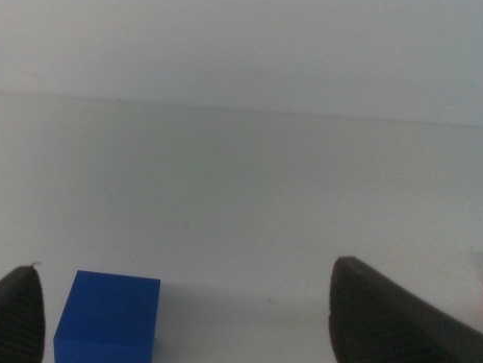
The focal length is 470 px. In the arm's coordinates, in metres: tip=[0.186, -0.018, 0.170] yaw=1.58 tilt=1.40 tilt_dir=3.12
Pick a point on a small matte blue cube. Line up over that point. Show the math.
Small matte blue cube: pixel (109, 316)
Where the gripper would land: below the image
Offset right in the image ≈ -0.025 m
Offset up in the image ≈ 0.093 m
Image right, in the arm's axes = (cos(yaw), sin(yaw)) = (cos(1.58), sin(1.58)) = (-0.009, 1.000)
Image up, in the arm's axes = (-sin(yaw), cos(yaw)) = (-1.000, -0.009)
Move = offset right × image right + offset up × image up = -0.025 × (-0.009, 1.000) + 0.093 × (-1.000, -0.009) = (-0.093, -0.026) m
Target = tip + move = (0.186, -0.018) + (-0.093, -0.026) = (0.093, -0.044) m
Length of the move = √((-0.093)² + (-0.026)²) = 0.097 m
Lined up to begin with (within 0.02 m)? 0.097 ≥ 0.02, so no
